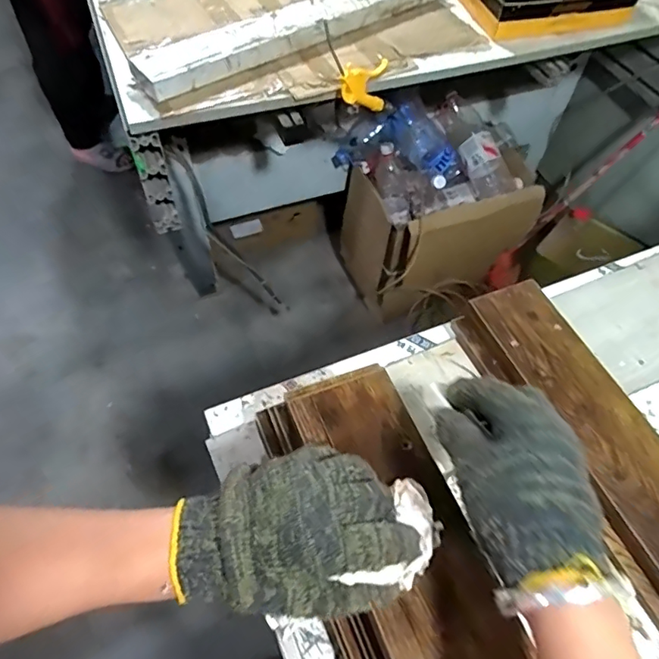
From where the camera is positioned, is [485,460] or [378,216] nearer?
[485,460]

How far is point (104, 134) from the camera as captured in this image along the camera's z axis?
2.090 metres

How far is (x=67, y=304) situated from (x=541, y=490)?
185.9 cm

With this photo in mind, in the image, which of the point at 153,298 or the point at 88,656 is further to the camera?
the point at 153,298

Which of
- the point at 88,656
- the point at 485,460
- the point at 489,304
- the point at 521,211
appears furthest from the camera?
the point at 521,211

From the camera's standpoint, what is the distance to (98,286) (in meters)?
1.832

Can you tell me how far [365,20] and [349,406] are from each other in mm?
892

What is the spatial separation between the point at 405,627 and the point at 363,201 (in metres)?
1.310

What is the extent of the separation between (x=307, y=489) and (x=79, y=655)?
117.7 centimetres

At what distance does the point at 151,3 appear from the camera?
104.2 centimetres

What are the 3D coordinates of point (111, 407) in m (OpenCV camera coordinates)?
(-0.639, 0.230, 1.508)

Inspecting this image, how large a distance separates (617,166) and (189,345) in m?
1.441

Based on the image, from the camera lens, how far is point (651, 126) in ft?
4.305

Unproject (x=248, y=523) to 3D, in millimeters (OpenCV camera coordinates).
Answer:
(-49, 116, 307)

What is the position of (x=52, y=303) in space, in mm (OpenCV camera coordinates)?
(-968, -91, 1798)

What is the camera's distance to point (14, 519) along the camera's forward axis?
309 mm

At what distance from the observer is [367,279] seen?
1697mm

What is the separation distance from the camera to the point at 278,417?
1.453 ft

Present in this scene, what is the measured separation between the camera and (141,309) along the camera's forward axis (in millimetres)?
1782

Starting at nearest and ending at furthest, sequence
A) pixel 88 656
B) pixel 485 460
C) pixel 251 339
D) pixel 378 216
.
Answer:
pixel 485 460 → pixel 88 656 → pixel 378 216 → pixel 251 339

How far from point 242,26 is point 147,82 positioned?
0.220 metres

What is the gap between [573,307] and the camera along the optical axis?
0.629m
